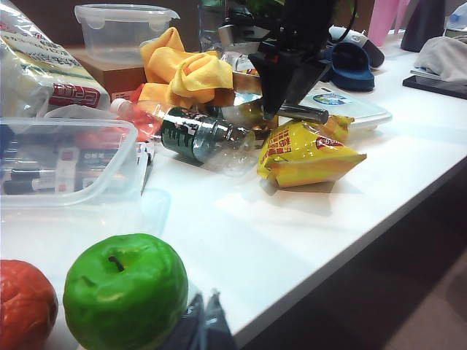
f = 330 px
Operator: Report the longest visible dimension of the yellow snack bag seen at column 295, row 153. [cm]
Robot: roughly 10.2 centimeters
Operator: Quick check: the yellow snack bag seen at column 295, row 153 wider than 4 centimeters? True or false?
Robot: true
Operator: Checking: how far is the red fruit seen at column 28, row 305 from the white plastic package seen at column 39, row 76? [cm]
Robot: roughly 26.0 centimeters
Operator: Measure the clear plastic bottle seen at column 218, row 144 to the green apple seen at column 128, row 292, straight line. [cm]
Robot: roughly 27.2 centimeters
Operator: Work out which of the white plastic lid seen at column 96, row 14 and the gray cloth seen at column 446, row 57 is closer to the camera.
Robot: the white plastic lid
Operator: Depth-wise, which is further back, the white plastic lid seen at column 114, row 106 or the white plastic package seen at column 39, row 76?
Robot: the white plastic lid
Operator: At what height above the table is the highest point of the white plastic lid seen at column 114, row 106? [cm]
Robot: roughly 7.0 centimeters
